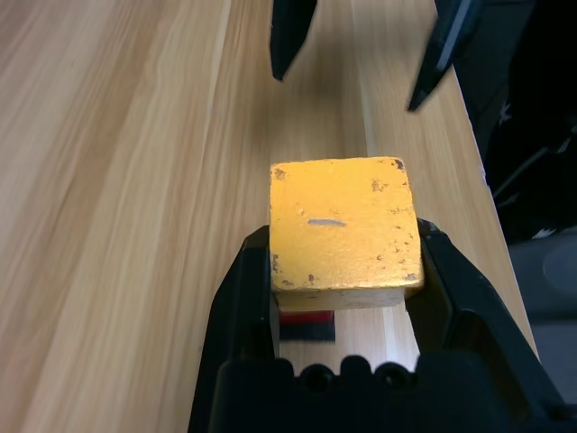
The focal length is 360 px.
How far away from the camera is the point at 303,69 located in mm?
353

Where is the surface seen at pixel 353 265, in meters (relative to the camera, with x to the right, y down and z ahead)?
(0.018, 0.013, 0.100)

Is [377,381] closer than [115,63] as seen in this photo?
Yes

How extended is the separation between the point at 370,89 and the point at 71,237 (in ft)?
0.94

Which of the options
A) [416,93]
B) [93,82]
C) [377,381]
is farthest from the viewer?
[93,82]

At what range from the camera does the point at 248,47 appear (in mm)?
371

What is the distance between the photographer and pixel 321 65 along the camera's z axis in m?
0.35

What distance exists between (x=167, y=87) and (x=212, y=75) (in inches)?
1.79

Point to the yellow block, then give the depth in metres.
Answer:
[343, 225], 0.105 metres

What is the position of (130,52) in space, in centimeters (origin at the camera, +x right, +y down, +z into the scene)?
(-16.6, -17.3, 36.9)

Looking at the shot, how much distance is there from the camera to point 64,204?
0.29m

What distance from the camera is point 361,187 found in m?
0.11

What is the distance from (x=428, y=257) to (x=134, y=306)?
21.7cm

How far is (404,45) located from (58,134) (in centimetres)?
34.4

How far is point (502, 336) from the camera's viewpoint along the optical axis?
0.07 m

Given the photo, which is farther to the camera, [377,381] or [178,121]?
[178,121]

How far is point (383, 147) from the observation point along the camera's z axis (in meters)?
0.30

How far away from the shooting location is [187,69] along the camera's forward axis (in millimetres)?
356
